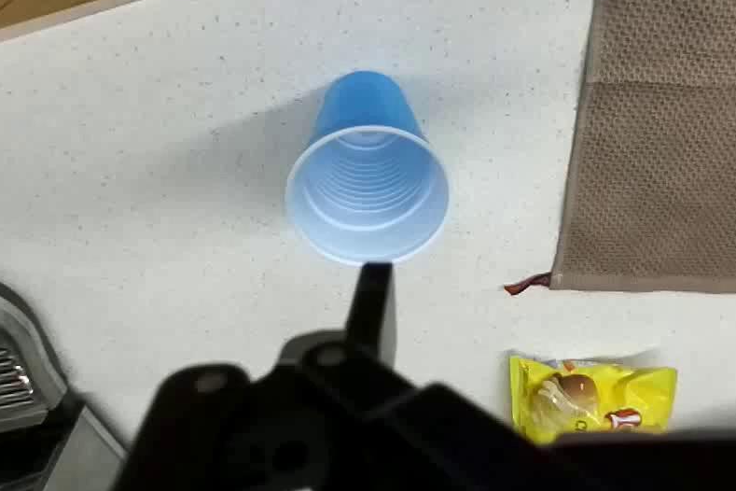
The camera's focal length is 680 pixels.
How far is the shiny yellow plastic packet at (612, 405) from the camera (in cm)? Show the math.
Actual span ~ 14.8 cm
Endpoints: (511, 398), (671, 409)
Span in pixels = sqrt((671 - 511)**2 + (409 - 398)**2) = 160 px
Depth = focal length * actual span / span in pixels = 680 * 14.8 / 160 = 62.9 cm
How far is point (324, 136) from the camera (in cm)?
35.6
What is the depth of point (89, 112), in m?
0.45
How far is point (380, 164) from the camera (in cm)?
43.5
